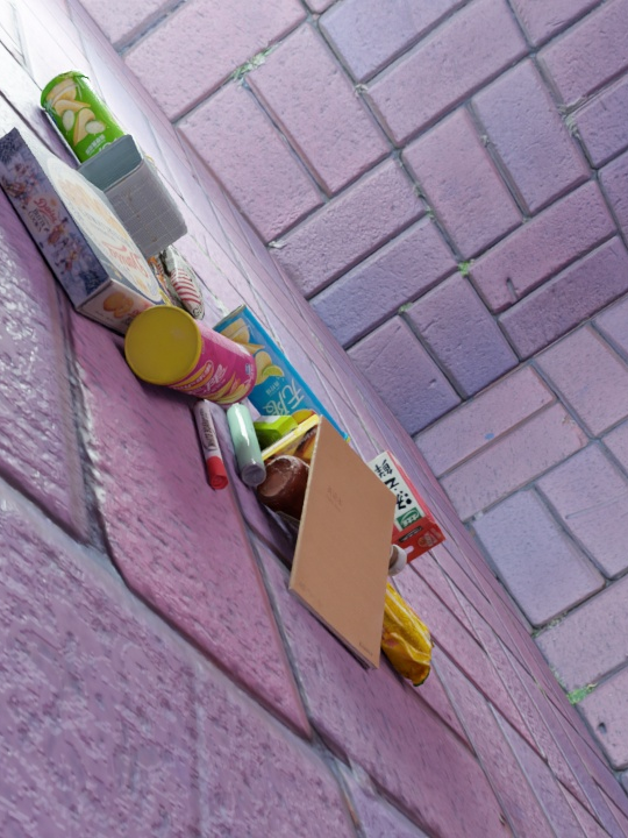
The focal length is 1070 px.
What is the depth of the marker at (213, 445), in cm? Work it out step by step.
Edge pixels: (198, 401), (221, 489)
Actual size across the line of sight ≈ 8.6 cm
Size in pixels = √((221 - 198)² + (489 - 401)²) = 91 px
Depth = focal length × actual size / size in pixels = 1070 × 8.6 / 91 = 101.1 cm
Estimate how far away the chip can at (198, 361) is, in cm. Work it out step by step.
Edge pixels: (124, 335), (255, 375)
Actual size across the line of sight ≈ 13.3 cm
Size in pixels = √((255 - 124)² + (375 - 335)²) = 137 px
Depth = focal length × actual size / size in pixels = 1070 × 13.3 / 137 = 103.9 cm
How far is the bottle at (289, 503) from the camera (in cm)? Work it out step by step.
Edge pixels: (266, 474), (406, 553)
Actual size across the line of sight ≈ 16.9 cm
Size in pixels = √((406 - 266)² + (553 - 474)²) = 161 px
Depth = focal length × actual size / size in pixels = 1070 × 16.9 / 161 = 112.3 cm
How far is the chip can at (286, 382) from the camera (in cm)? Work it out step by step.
Edge pixels: (242, 305), (347, 439)
Actual size across the line of sight ≈ 20.6 cm
Size in pixels = √((347 - 242)² + (439 - 305)²) = 170 px
Depth = focal length × actual size / size in pixels = 1070 × 20.6 / 170 = 129.7 cm
